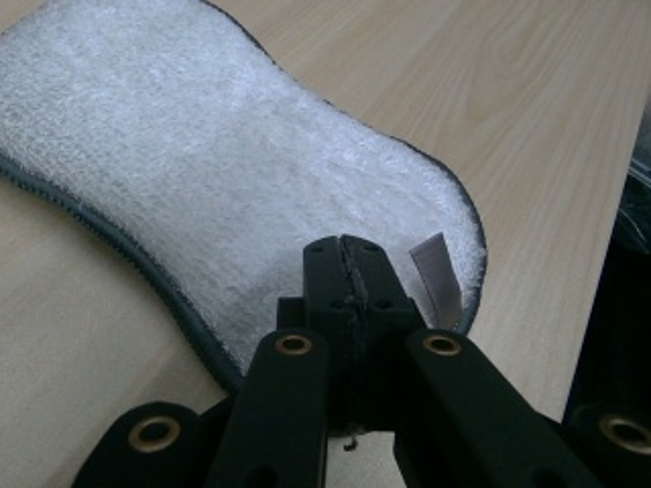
The depth at the spot at pixel (116, 267) is 5 in.
A straight line from the spot at pixel (98, 206) to the spot at pixel (548, 92) would be 8 in long.
Looking through the camera, the spot at pixel (98, 206) is about 5 in away.
With the spot at pixel (218, 104) set to zero depth, the spot at pixel (523, 74) sits at 3 in.
Along the camera's viewing axis, the spot at pixel (153, 316) is 5 in out.
